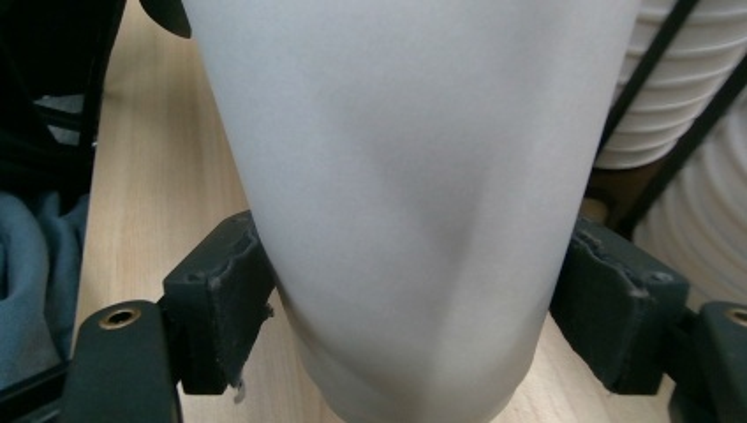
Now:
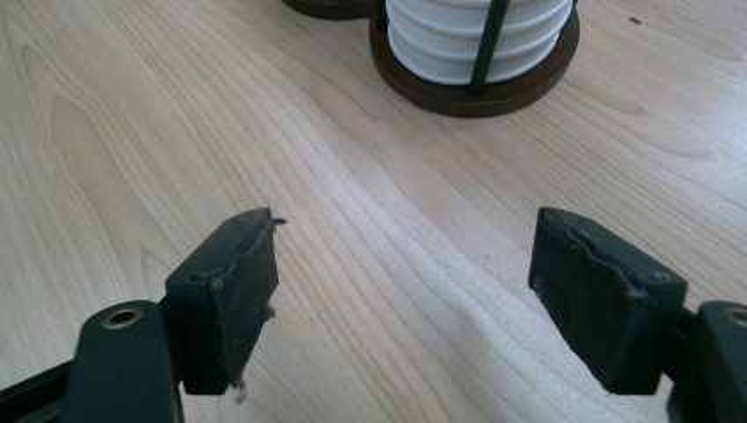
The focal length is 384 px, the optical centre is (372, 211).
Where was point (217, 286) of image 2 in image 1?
on the gripper
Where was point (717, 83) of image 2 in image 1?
out of view
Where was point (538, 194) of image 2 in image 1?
out of view
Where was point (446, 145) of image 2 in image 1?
hidden
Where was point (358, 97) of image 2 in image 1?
hidden
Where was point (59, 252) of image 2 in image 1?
hidden
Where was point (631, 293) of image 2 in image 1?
on the gripper
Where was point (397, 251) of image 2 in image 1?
out of view
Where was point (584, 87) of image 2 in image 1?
out of view
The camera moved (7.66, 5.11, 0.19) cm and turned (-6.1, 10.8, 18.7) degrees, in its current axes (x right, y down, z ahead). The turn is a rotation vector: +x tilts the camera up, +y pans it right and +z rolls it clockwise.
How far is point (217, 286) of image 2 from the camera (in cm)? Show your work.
Same point in image 1: it moves with the camera, so can't triangulate
Estimated depth ≈ 6.5 cm
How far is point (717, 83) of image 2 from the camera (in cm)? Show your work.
Same point in image 1: out of view, so can't triangulate
Estimated depth ≈ 18.5 cm
